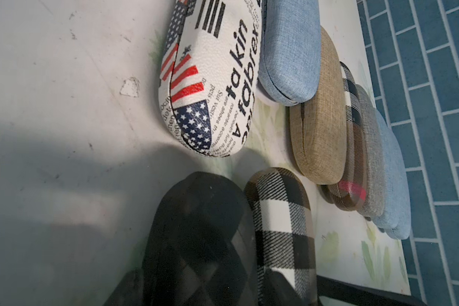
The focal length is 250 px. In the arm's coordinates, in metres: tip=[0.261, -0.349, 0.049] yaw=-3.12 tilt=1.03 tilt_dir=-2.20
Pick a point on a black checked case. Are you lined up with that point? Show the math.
Black checked case: pixel (201, 222)
Spot straight below the gripper: (202, 274)
Gap right in the picture ≈ 0.001 m
Gap up in the picture ≈ 0.017 m
Picture right, in the arm's axes = (cos(yaw), sin(yaw)) = (cos(-3.12), sin(-3.12)) = (-1.000, -0.022)
Picture up, in the arm's axes = (-sin(yaw), cos(yaw)) = (0.022, -1.000)
Move = gap right * picture right + gap up * picture up = 0.001 * (-1.000, -0.022) + 0.017 * (0.022, -1.000) = (-0.001, -0.017) m
New position = tip + move = (0.261, -0.349) + (-0.001, -0.017) = (0.260, -0.366) m
Distance to move = sqrt((-0.001)^2 + (-0.017)^2) = 0.017 m
Lined up (within 0.02 m)? 0.017 < 0.02, so yes
